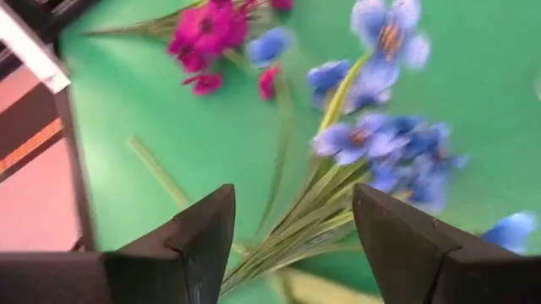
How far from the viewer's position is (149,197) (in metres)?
0.250

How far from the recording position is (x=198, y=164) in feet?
0.794

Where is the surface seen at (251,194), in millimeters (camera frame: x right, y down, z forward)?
(-13, 35, 217)

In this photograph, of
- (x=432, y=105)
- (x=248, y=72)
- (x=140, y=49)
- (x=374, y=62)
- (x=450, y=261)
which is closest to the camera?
(x=450, y=261)

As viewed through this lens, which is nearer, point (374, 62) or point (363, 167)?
point (374, 62)

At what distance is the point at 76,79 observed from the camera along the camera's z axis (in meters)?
0.340

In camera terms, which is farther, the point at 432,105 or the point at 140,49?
the point at 140,49

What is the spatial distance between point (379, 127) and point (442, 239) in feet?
0.297

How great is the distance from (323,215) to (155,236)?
0.128 meters

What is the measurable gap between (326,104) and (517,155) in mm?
122

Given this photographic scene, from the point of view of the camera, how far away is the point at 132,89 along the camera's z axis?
11.81 inches

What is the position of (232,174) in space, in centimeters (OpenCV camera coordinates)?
(-3.0, 2.0, 22.8)

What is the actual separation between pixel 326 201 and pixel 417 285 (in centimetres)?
10.3

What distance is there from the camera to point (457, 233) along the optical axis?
64 millimetres

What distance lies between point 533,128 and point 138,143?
0.313m

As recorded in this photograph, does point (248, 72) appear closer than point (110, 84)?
Yes

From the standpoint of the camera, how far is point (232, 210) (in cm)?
9.3

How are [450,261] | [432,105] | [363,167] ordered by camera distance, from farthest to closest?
1. [432,105]
2. [363,167]
3. [450,261]

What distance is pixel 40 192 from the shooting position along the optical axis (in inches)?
11.95

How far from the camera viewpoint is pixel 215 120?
0.819 feet

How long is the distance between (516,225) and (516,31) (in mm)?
129

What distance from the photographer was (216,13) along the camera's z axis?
0.679 feet

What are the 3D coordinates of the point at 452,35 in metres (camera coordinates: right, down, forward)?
(0.135, -0.084, 0.198)
